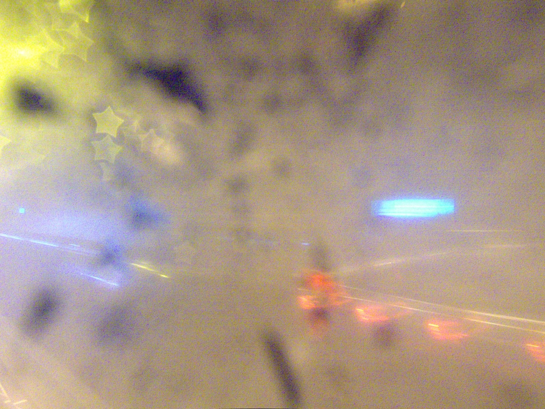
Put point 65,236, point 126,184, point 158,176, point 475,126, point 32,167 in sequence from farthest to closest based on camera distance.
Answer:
point 32,167
point 65,236
point 126,184
point 158,176
point 475,126

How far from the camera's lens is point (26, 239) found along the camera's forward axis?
53.6ft

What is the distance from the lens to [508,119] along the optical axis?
516 centimetres

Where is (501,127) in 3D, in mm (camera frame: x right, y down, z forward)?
(3446, -1125, 5217)

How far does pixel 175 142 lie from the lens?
10365 mm

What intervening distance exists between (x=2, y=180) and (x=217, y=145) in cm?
2381

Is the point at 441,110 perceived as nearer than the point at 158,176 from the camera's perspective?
Yes

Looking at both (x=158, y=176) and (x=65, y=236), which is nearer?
(x=158, y=176)

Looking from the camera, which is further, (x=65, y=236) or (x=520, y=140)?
(x=65, y=236)

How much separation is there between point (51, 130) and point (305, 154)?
11933mm

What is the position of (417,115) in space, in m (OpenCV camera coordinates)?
(2.51, -1.51, 5.96)

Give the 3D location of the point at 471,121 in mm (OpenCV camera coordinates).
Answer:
(3145, -1276, 5463)

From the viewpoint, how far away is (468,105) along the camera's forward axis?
5.49 m

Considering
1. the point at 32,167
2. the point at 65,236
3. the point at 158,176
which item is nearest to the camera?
the point at 158,176

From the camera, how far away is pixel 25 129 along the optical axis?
14.2 meters

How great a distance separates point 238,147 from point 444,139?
489 centimetres

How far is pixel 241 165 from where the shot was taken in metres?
8.78

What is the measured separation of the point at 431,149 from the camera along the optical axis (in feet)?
19.4

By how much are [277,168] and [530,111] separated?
4720mm

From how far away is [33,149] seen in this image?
1761 cm

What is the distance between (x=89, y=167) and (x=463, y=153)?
14251mm

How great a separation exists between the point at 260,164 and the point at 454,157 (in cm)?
429

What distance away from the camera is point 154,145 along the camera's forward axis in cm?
1119
